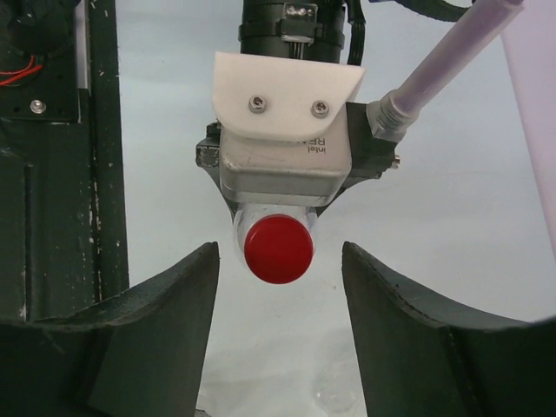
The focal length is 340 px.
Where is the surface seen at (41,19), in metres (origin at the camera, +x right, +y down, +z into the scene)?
(-0.231, -0.184, 0.323)

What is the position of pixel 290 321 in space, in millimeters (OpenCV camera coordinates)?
(11, 136, 419)

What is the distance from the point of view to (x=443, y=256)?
520mm

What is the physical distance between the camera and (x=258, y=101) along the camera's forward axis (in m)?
0.10

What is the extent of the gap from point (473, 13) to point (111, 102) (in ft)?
1.34

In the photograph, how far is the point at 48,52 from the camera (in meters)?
0.36

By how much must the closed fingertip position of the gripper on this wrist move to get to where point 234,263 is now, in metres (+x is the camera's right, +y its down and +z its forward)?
(-0.055, 0.047, 0.260)

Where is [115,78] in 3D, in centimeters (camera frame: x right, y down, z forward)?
(-19.9, -15.8, 40.4)

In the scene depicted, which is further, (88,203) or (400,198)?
(400,198)

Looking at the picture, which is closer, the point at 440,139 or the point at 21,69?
the point at 21,69

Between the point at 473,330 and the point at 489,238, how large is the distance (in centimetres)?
60.9

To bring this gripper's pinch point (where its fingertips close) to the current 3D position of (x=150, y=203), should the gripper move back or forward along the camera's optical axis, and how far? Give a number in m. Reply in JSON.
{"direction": "forward", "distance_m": 0.240}

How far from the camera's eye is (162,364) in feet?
0.25

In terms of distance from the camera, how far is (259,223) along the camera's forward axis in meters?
0.15

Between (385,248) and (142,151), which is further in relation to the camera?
(385,248)

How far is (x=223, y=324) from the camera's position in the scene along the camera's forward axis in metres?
0.39

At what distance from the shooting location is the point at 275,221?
14.7 cm

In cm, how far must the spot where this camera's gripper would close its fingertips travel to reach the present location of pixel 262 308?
28.1

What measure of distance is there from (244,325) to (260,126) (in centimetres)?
34.1

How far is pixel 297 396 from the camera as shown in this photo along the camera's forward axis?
0.41 metres

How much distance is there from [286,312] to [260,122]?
0.35 meters

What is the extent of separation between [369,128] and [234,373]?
35.9 centimetres

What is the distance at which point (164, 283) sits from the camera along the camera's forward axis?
0.10 m

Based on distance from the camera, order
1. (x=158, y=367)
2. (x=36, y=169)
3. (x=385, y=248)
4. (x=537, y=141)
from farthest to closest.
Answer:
(x=537, y=141) → (x=385, y=248) → (x=36, y=169) → (x=158, y=367)

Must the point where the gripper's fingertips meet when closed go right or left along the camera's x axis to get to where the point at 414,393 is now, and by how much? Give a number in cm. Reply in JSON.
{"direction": "right", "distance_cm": 2.8}

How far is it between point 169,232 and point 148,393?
335 millimetres

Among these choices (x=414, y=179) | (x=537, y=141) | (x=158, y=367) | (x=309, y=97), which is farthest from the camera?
(x=537, y=141)
